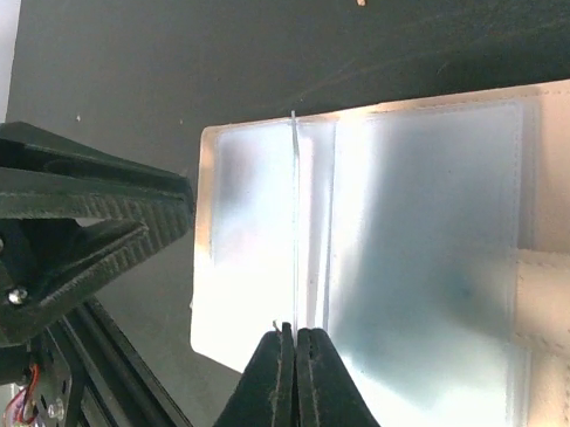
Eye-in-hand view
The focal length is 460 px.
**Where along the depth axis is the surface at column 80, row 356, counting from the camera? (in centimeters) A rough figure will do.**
33 cm.

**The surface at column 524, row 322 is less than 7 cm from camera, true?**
No.

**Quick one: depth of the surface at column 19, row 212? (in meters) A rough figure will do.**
0.15 m.

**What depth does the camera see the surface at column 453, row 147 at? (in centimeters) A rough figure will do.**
13 cm.

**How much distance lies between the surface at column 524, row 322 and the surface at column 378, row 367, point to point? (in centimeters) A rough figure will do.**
5 cm.

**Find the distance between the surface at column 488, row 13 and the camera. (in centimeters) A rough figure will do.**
12 cm.

